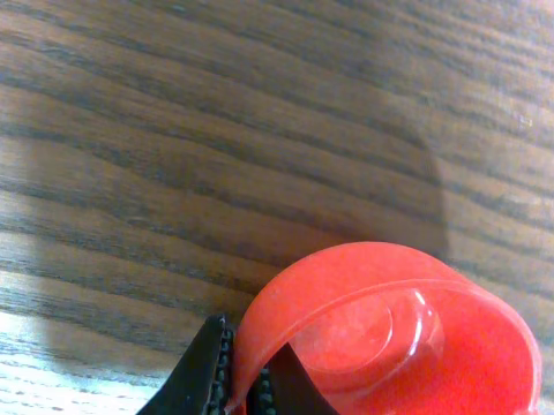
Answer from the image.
* **distance from the point at (240, 73) to the point at (364, 385) (inches):** 3.7
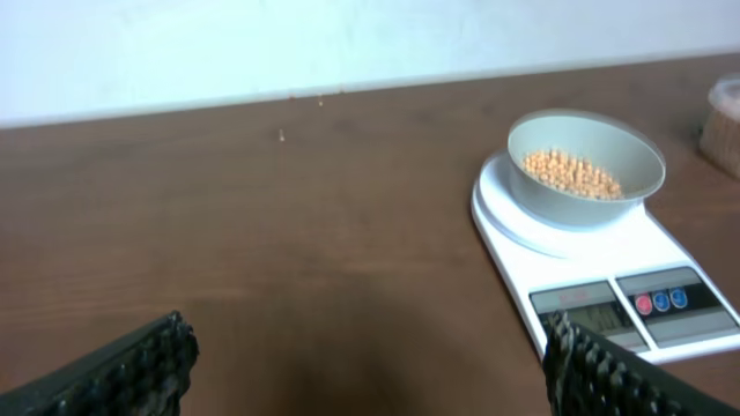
* **distance from the point at (414, 176) to the point at (560, 261) (inches):** 7.0
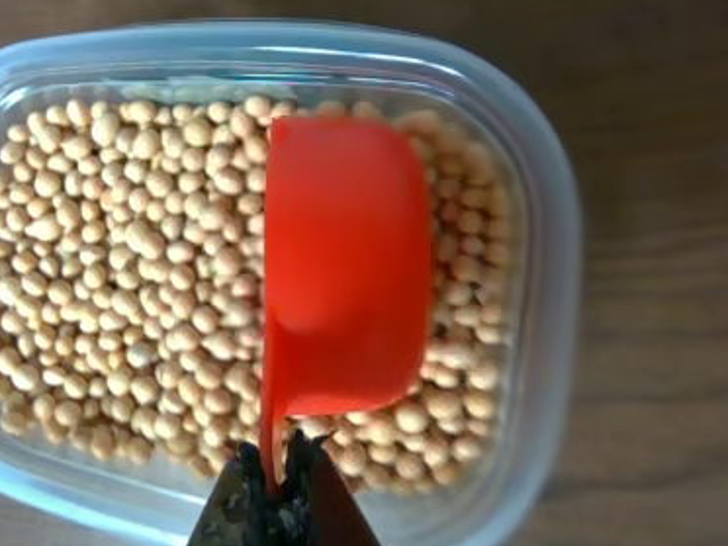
* **distance from the point at (390, 55) to the point at (443, 507) (inches):** 3.9
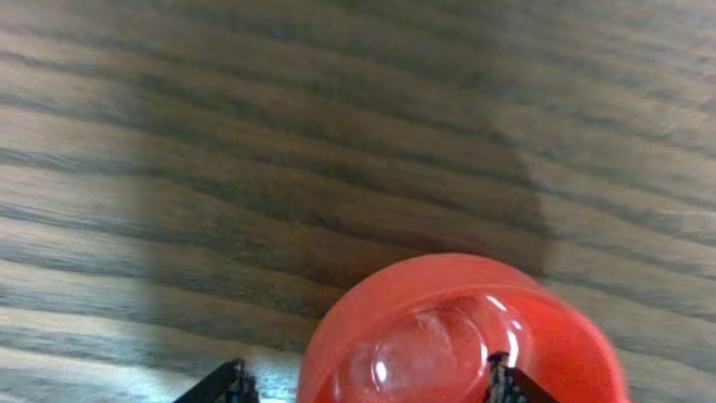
* **distance from the point at (177, 17) to the point at (40, 384) (inches):** 3.4
